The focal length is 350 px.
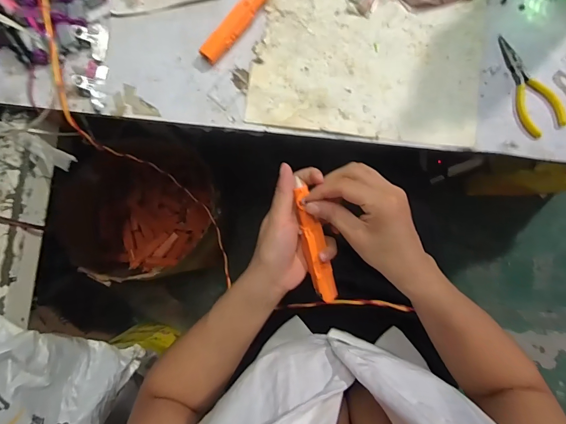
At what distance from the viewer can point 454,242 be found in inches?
41.82

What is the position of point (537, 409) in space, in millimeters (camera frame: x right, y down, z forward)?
(230, 179, 326)

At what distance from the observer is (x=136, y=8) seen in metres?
0.432

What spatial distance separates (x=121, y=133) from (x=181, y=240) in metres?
0.351

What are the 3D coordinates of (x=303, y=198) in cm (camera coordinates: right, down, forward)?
(1.9, -1.3, 33.7)

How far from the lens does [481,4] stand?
432 millimetres

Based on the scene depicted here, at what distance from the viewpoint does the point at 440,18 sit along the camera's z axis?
0.432 meters

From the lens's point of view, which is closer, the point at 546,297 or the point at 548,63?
the point at 548,63

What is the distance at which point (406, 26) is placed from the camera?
0.430 m

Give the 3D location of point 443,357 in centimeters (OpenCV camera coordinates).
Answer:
(17.2, 15.5, 38.3)

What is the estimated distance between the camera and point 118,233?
35.41 inches

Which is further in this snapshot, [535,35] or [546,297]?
[546,297]

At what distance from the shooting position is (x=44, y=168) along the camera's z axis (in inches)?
18.39

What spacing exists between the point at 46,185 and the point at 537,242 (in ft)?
3.885

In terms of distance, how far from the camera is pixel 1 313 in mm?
426

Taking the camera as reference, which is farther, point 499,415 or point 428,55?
point 428,55

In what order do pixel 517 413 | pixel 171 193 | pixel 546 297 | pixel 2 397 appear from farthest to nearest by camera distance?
1. pixel 546 297
2. pixel 171 193
3. pixel 2 397
4. pixel 517 413

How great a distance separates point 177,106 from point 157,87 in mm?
32

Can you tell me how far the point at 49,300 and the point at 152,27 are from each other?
759 millimetres

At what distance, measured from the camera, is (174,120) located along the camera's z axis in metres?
0.431

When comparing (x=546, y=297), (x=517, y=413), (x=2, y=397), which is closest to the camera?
(x=517, y=413)

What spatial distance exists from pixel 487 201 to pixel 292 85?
0.836 metres

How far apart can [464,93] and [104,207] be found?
798 mm
